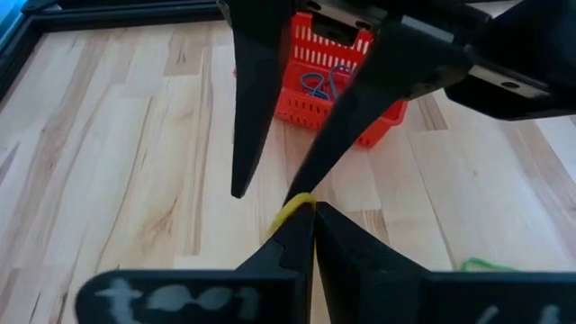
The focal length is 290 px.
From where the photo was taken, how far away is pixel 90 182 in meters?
0.274

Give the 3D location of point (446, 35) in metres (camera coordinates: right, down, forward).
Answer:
(0.053, -0.043, 0.097)

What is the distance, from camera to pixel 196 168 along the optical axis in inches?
10.97

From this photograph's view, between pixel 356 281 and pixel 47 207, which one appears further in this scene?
pixel 47 207

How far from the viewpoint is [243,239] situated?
0.791 feet

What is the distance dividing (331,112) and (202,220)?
187mm

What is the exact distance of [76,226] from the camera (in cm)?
25.2

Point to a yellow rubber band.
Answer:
[292,210]

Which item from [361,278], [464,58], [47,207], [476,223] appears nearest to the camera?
[361,278]

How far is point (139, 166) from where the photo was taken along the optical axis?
0.927 feet

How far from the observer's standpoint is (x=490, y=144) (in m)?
0.283

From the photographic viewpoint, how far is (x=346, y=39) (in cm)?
13.0

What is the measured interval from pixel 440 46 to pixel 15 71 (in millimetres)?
475

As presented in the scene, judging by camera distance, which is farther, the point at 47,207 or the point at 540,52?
the point at 47,207

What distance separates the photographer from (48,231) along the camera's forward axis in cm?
25.0

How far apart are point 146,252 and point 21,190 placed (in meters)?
0.147

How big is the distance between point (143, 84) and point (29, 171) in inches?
5.68

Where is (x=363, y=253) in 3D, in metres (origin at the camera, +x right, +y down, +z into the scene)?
(0.017, 0.020, 0.067)
